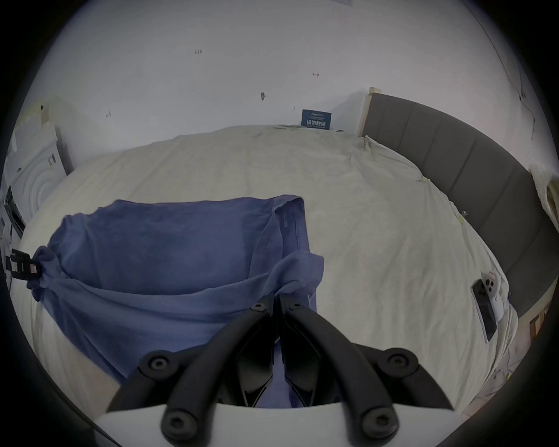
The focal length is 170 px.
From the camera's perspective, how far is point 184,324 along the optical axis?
13.8cm

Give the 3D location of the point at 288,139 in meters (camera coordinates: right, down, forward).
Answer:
(0.033, -0.336, 0.602)

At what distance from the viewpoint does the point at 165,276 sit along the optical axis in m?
0.181

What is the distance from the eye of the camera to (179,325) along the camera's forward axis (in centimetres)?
13.6

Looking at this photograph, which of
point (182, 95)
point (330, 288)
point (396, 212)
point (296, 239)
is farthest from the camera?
point (182, 95)

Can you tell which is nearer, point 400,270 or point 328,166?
point 400,270

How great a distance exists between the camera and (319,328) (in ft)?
0.211

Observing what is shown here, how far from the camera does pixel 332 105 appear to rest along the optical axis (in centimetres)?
76.5

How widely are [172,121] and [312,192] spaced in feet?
2.927

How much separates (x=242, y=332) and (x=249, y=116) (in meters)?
0.946

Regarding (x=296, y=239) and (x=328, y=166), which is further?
(x=328, y=166)

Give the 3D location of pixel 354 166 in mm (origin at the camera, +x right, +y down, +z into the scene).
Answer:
(223, -171, 443)

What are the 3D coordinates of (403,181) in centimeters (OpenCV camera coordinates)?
(38.7, -13.2, 41.3)

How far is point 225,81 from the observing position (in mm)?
601

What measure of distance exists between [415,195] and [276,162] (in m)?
0.406

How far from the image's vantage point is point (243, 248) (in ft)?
0.735

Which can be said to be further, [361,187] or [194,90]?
[194,90]

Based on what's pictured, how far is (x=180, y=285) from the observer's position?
0.175 metres

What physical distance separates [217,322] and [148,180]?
42.0cm

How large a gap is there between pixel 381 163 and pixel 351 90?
595 millimetres

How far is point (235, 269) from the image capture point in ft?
0.661

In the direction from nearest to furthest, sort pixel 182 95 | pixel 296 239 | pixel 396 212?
pixel 296 239 → pixel 396 212 → pixel 182 95

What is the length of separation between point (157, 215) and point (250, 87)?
790 millimetres
